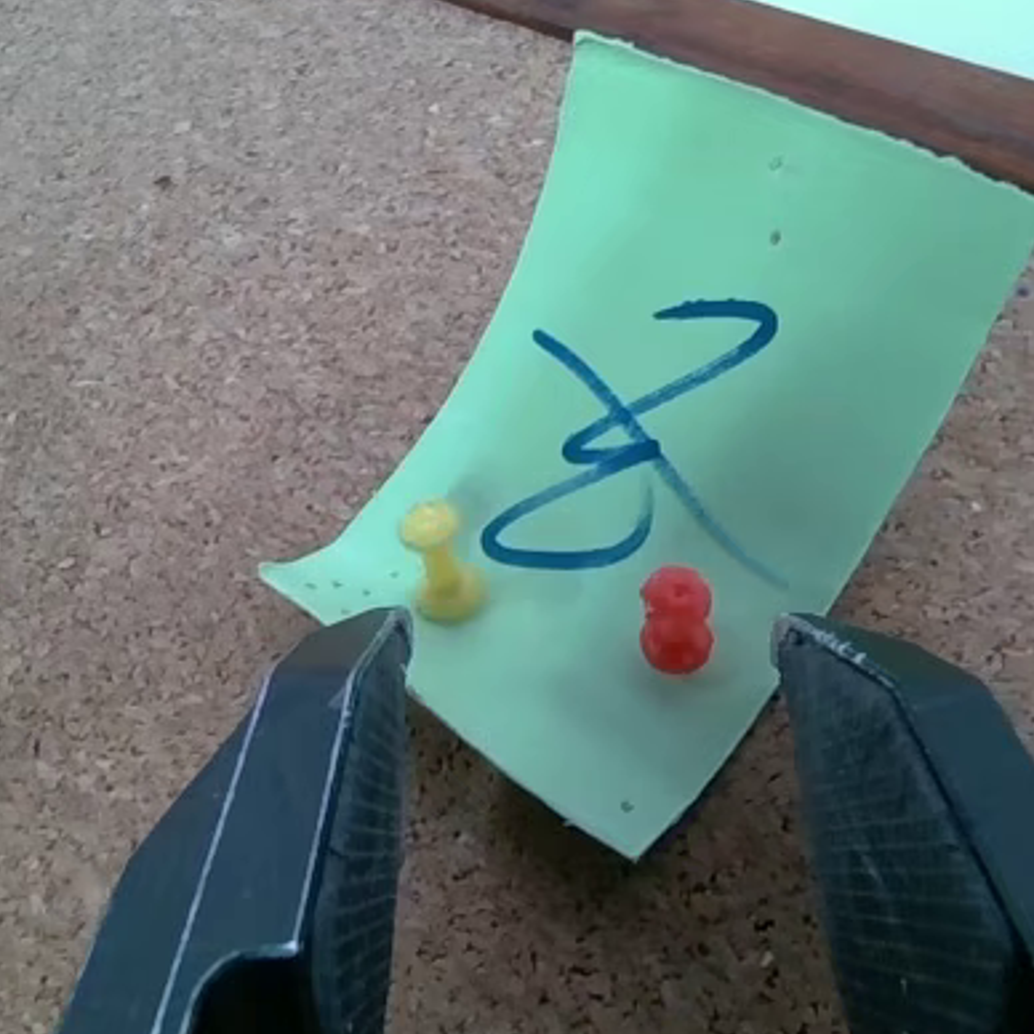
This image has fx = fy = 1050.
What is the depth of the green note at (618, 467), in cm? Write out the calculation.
Physical size: about 8.0 cm
Edges: (460, 733), (827, 118)
Apparent size = sqrt((827 - 460)^2 + (733 - 118)^2) = 716 px
Distance from the camera = focal length * physical size / apparent size = 1050 * 8.0 / 716 = 11.7 cm
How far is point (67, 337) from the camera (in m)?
0.158
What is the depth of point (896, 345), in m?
0.117
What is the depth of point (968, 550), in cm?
11.6
